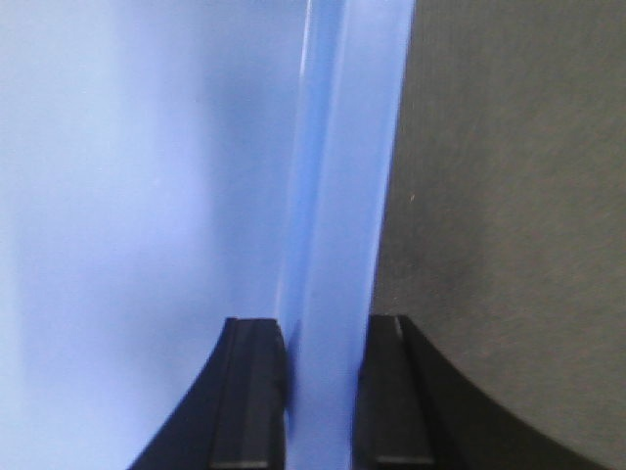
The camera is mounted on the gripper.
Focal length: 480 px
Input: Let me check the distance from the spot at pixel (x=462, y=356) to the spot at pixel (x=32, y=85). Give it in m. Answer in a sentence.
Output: The Euclidean distance from the spot at pixel (x=462, y=356) to the spot at pixel (x=32, y=85) measures 0.224 m.
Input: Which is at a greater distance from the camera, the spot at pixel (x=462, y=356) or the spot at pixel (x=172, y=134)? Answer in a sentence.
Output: In terms of distance to the camera, between the spot at pixel (x=462, y=356) and the spot at pixel (x=172, y=134) the larger belongs to the spot at pixel (x=462, y=356).
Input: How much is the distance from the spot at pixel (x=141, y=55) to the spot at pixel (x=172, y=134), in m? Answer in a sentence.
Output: Measured point to point, the spot at pixel (x=141, y=55) and the spot at pixel (x=172, y=134) are 0.028 m apart.
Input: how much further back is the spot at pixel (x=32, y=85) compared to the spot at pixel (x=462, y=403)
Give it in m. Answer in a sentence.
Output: With the spot at pixel (x=462, y=403) set to zero depth, the spot at pixel (x=32, y=85) sits at 0.087 m.
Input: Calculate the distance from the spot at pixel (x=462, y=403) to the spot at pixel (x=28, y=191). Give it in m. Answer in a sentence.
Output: The segment joining the spot at pixel (x=462, y=403) and the spot at pixel (x=28, y=191) has a length of 0.156 m.
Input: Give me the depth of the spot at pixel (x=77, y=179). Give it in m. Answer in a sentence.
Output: By my estimate, the spot at pixel (x=77, y=179) is 0.168 m from the camera.
